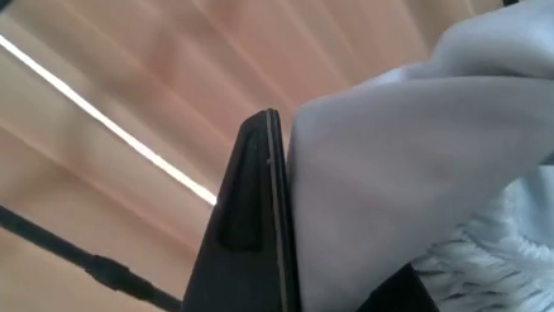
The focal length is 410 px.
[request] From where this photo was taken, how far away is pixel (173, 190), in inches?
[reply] 29.5 inches
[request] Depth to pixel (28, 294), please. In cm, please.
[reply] 69.6 centimeters
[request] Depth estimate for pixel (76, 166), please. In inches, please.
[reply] 25.4 inches
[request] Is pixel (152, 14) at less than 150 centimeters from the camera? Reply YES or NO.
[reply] YES
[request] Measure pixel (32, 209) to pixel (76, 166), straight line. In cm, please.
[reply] 10.1 centimeters
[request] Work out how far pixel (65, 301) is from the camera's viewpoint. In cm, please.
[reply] 73.8 centimeters
